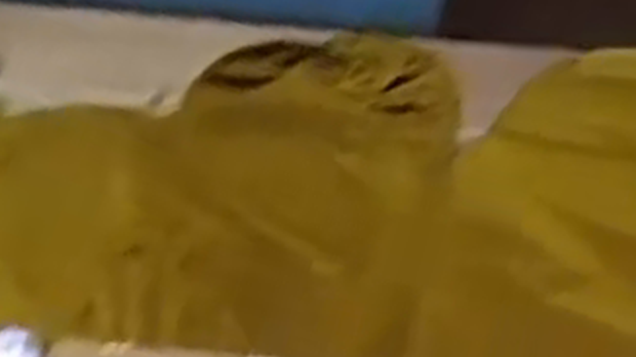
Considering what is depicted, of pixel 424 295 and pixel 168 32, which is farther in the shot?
pixel 168 32

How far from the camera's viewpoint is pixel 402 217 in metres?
0.56

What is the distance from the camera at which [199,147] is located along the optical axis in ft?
1.94

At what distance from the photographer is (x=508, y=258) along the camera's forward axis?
53.5 cm

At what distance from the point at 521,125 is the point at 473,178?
4.0 centimetres

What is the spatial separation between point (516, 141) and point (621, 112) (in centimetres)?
5.7

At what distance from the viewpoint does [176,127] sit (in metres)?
0.60

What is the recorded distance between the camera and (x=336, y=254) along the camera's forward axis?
0.56 meters

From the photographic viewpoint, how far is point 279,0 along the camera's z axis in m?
0.77

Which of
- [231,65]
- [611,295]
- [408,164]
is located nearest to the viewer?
[611,295]

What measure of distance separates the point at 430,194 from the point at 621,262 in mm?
89

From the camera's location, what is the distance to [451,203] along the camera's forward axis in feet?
1.82

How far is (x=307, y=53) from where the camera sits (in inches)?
24.86

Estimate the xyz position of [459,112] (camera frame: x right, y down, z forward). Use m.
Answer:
(0.066, -0.031, 0.589)

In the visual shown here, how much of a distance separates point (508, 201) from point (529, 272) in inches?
1.45

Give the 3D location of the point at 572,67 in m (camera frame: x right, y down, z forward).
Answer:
(0.125, -0.054, 0.620)

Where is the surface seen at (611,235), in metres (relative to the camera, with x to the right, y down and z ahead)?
(0.124, 0.024, 0.534)

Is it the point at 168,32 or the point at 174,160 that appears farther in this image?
the point at 168,32

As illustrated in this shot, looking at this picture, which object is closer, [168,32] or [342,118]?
[342,118]

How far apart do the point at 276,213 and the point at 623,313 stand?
162 mm

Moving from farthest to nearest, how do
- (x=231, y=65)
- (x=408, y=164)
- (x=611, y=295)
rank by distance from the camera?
(x=231, y=65), (x=408, y=164), (x=611, y=295)

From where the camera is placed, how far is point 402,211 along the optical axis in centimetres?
55.8

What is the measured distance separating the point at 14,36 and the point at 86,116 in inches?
3.67
